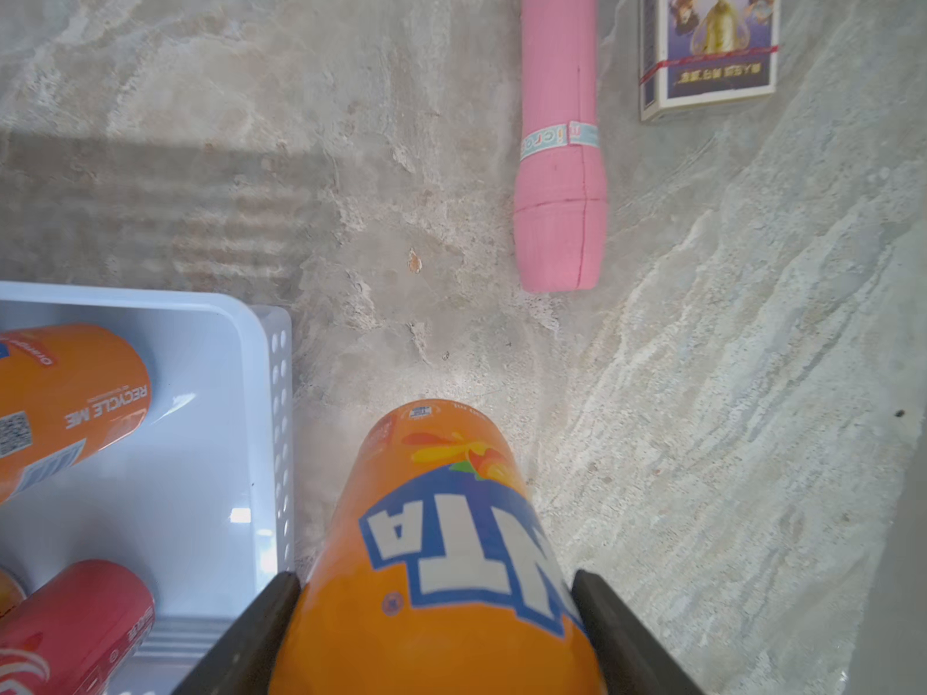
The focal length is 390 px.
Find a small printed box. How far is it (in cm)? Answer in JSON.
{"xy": [708, 40], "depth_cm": 19.2}
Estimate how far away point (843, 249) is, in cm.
23.4
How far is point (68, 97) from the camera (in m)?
0.206
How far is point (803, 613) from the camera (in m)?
0.282
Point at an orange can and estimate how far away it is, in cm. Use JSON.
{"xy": [7, 403], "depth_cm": 14.7}
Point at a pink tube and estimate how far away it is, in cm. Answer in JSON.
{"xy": [561, 207], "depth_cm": 18.1}
